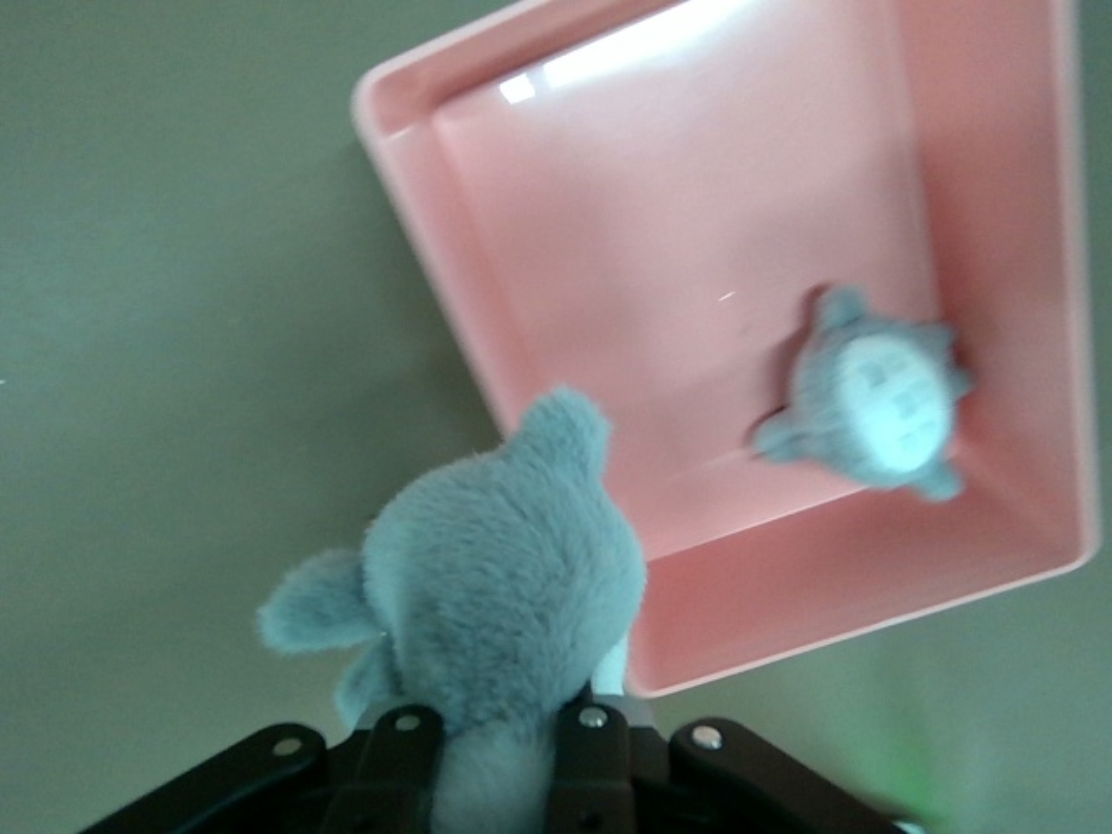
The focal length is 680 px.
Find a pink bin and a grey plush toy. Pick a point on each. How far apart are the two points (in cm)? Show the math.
Pink bin: at (631, 183), depth ≈ 33.9 cm
Grey plush toy: at (878, 383), depth ≈ 31.6 cm
Offset across the image ≈ 15.3 cm
Depth offset = 33.9 − 31.6 = 2.3 cm
Total distance = √(offset across the image² + depth offset²) = √(15.3² + 2.3²) = 15.5 cm
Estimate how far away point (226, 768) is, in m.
0.10
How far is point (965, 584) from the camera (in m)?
0.34
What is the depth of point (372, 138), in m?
0.24
